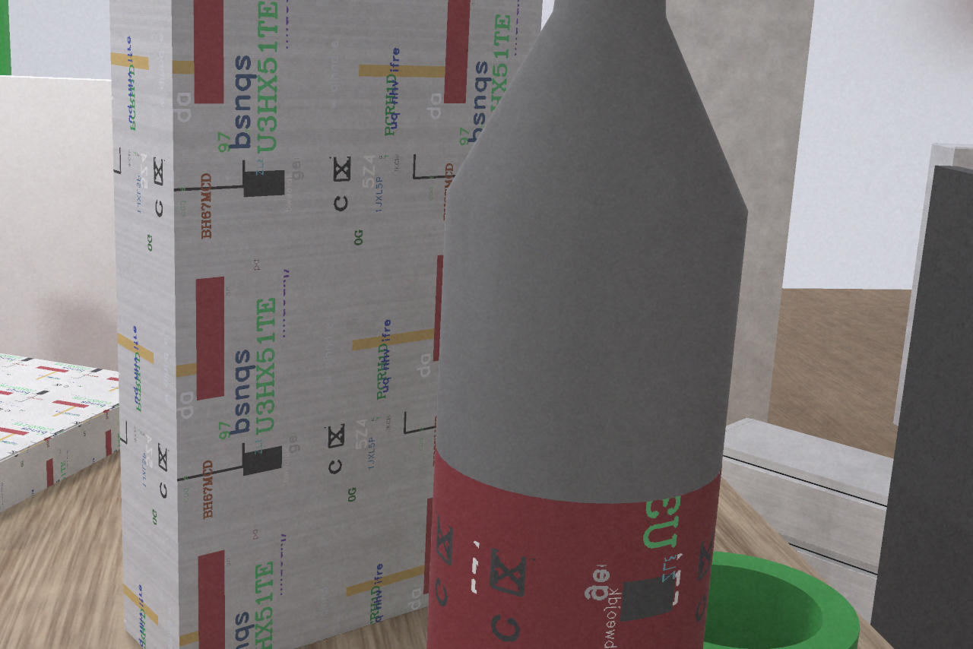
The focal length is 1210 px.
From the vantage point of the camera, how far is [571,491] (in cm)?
33.2

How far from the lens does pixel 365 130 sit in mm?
513

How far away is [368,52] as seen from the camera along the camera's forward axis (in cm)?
50.6

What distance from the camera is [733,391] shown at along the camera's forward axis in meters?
3.178

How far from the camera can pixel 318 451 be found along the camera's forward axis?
0.535 m

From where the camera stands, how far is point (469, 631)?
356mm

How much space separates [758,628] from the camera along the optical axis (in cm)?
55.0

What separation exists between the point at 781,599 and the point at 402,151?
0.260 meters

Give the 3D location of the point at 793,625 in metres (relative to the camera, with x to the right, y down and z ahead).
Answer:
(0.135, 0.133, 0.535)

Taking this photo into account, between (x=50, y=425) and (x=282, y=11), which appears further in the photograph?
(x=50, y=425)

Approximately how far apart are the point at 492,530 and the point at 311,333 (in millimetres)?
199

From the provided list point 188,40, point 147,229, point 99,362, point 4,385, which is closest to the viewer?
point 188,40

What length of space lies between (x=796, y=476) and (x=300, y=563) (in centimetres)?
136.6

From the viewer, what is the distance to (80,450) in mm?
745

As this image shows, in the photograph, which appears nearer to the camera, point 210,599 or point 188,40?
point 188,40

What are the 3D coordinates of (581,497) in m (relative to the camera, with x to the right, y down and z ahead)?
(0.026, 0.047, 0.332)

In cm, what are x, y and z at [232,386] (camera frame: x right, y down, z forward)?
(-10.5, 2.6, 50.0)

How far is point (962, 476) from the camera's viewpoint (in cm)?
98.1

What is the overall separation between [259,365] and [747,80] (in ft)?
8.686

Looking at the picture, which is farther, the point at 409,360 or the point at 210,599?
the point at 409,360

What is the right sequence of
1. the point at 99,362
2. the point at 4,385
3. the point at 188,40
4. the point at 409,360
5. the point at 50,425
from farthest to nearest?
the point at 99,362 → the point at 4,385 → the point at 50,425 → the point at 409,360 → the point at 188,40

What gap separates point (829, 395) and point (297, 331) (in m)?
3.730

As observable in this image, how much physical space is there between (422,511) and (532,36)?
229mm
